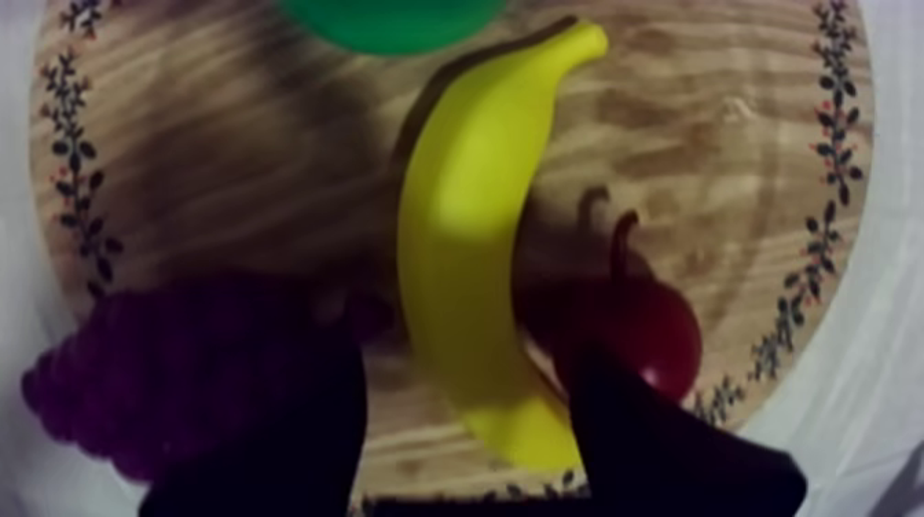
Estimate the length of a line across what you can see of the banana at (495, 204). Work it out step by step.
True span ≈ 12.6 cm
Edge pixels: (481, 439), (506, 42)
Span in the image = sqrt((506 - 481)^2 + (439 - 42)^2) = 398 px
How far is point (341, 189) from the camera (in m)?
0.17
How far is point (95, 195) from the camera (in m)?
0.15
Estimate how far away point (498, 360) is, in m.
0.15
